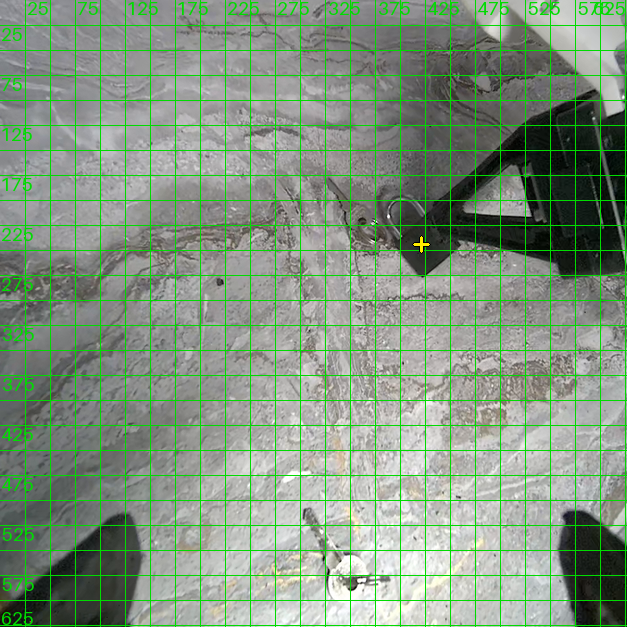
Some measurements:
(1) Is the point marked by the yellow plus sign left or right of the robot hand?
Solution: Right.
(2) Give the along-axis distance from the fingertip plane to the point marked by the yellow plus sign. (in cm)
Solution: 21.3 cm.
